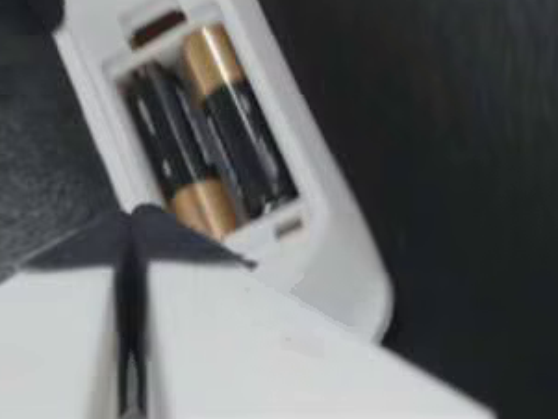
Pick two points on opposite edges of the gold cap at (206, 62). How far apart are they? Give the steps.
True size: about 1.2 cm
Edge pixels: (187, 71), (235, 50)
Apparent size = sqrt((235 - 187)^2 + (71 - 50)^2) = 52 px
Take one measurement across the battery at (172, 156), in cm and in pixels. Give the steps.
True size: about 1.3 cm
Edge pixels: (152, 165), (203, 143)
Apparent size = sqrt((203 - 152)^2 + (165 - 143)^2) = 56 px
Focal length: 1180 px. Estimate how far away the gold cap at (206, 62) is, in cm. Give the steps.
Depth = focal length * true size / apparent size = 1180 * 1.2 / 52 = 27.2 cm
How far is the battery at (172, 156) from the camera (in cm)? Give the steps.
Depth = focal length * true size / apparent size = 1180 * 1.3 / 56 = 27.4 cm
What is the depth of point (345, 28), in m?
0.290
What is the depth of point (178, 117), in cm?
27.8
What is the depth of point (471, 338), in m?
0.260
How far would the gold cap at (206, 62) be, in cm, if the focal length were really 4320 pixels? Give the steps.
Depth = focal length * true size / apparent size = 4320 * 1.2 / 52 = 99.7 cm
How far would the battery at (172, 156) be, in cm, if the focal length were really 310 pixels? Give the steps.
Depth = focal length * true size / apparent size = 310 * 1.3 / 56 = 7.2 cm
